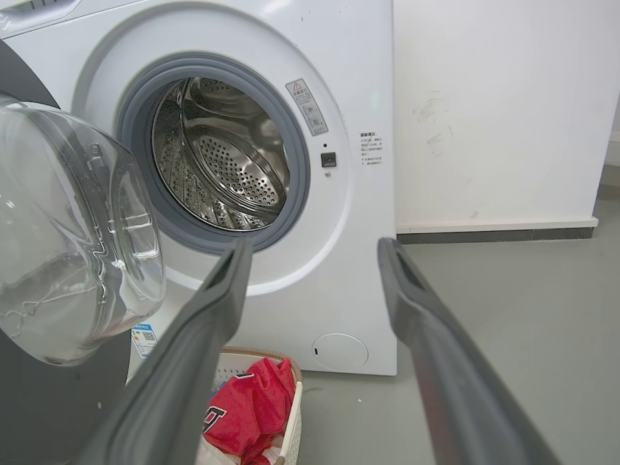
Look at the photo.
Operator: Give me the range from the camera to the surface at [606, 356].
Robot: 66 centimetres.
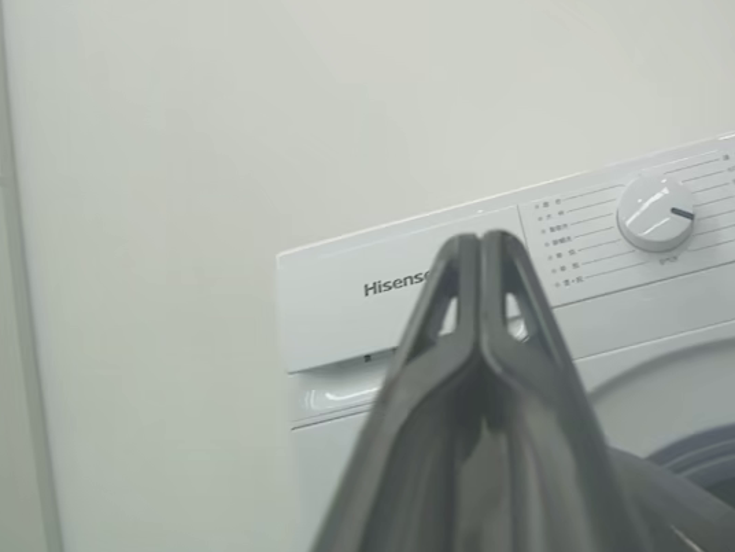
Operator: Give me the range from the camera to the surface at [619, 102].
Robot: 107 centimetres.
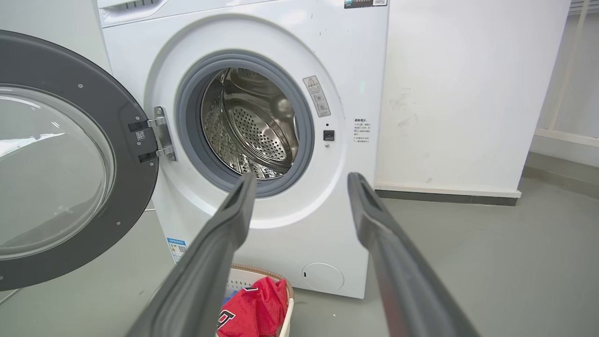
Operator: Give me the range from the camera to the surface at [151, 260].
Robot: 85 centimetres.
